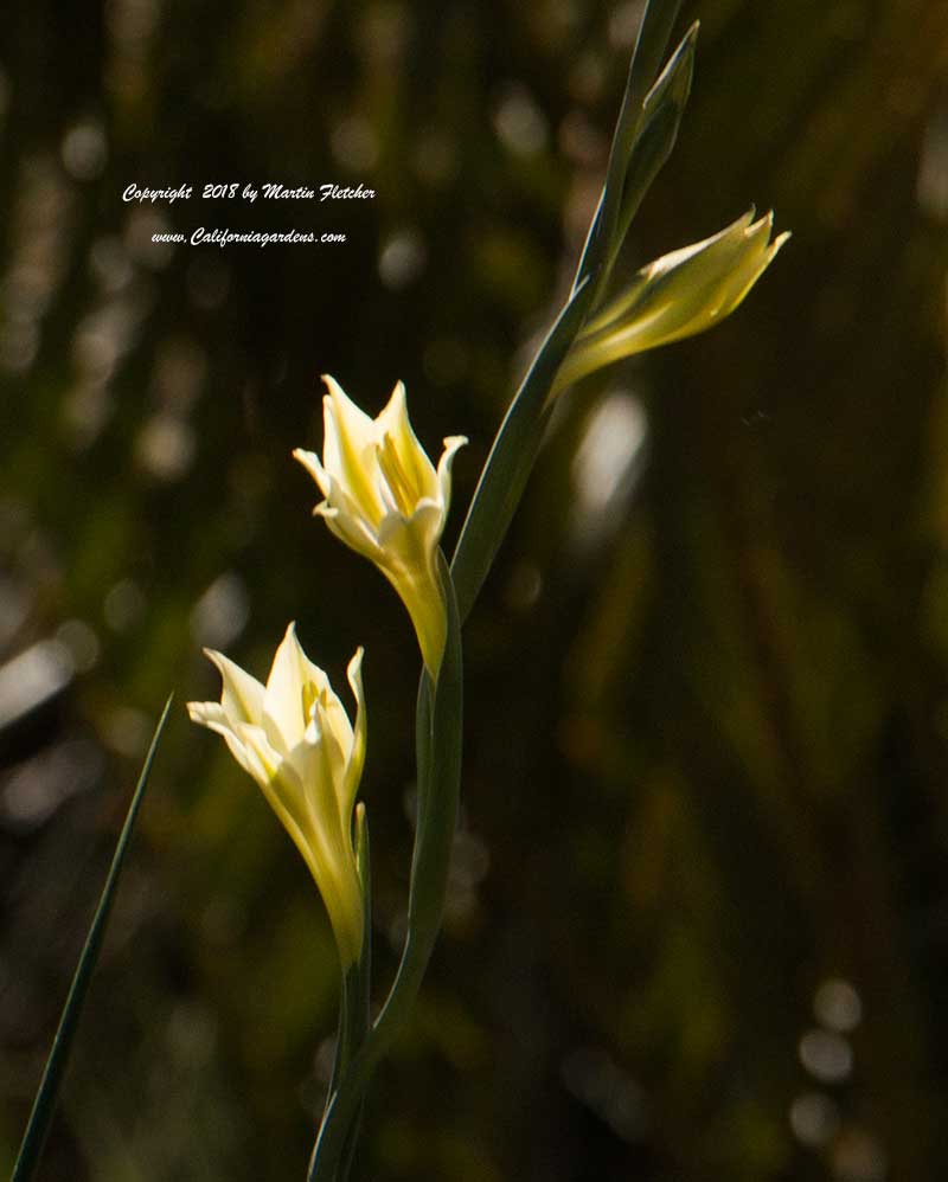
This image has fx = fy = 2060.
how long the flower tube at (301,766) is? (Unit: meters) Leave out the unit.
0.053
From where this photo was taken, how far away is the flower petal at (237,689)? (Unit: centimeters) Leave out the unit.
33.1
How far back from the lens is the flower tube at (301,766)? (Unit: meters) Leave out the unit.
0.328
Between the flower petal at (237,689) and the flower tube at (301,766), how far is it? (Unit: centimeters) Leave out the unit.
1.6
